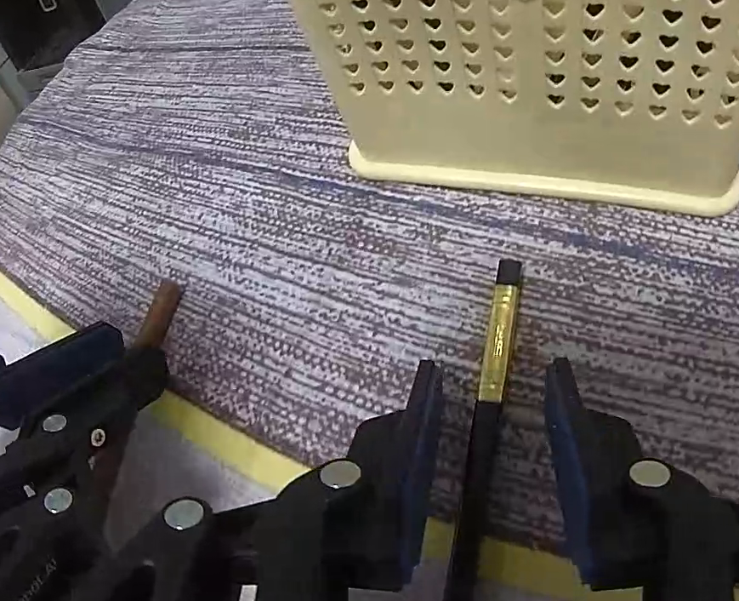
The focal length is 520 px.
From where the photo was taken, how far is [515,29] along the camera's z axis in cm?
10.4

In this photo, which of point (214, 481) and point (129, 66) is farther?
point (129, 66)

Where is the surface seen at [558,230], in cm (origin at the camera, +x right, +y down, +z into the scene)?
(5.5, -2.0, 14.4)

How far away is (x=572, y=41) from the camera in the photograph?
0.10 m

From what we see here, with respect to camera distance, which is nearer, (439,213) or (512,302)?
(512,302)

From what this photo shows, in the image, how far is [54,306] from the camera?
0.19 m

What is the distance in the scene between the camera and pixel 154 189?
20.7 cm

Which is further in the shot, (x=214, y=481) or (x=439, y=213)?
(x=439, y=213)

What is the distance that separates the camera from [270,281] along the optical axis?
0.17 meters

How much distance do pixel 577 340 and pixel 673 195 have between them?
55 millimetres

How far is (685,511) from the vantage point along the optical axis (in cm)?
6.3

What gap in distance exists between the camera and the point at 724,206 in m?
0.13

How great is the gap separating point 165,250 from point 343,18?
0.362 feet

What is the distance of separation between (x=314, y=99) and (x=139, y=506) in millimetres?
166

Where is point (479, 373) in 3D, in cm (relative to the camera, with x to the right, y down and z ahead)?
(2.8, 1.9, 13.2)

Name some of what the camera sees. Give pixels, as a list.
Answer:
- gold band (497, 350)

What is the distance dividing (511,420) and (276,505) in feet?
0.22

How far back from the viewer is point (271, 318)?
0.16 m
